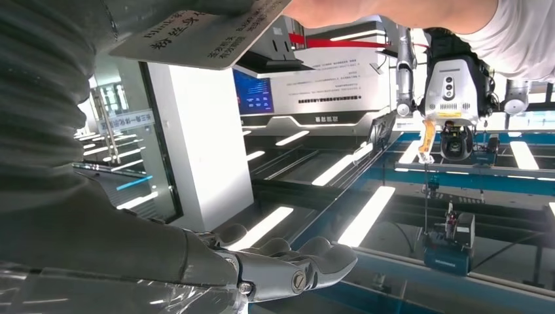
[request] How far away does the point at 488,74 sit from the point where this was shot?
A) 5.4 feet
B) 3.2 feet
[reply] A
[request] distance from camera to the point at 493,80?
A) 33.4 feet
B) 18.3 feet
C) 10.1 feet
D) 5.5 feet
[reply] D
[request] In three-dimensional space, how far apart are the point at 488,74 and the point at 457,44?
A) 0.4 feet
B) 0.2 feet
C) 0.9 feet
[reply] C
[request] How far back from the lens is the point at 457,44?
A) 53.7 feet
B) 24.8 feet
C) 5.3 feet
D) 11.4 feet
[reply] C
